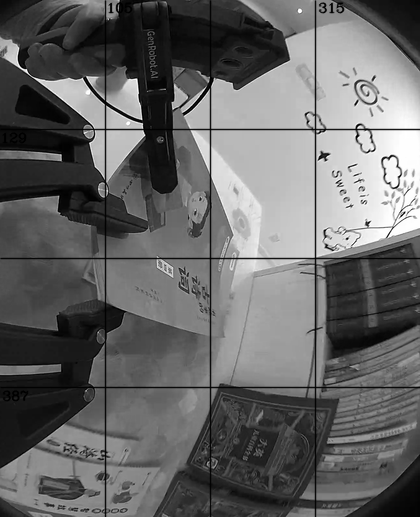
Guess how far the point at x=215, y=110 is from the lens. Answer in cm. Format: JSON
{"estimate_cm": 108.6}

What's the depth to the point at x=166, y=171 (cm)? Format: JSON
{"estimate_cm": 13.8}

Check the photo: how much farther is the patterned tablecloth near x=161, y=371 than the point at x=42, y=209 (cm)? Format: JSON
{"estimate_cm": 7.3}

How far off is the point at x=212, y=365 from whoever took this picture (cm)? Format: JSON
{"estimate_cm": 33.7}

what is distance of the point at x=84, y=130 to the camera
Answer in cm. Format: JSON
{"estimate_cm": 6.0}

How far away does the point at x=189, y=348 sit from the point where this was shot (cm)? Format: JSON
{"estimate_cm": 30.8}

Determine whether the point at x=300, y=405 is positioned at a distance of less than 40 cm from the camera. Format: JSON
{"estimate": true}

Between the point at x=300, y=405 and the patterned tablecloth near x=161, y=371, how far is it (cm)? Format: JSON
{"estimate_cm": 23.0}

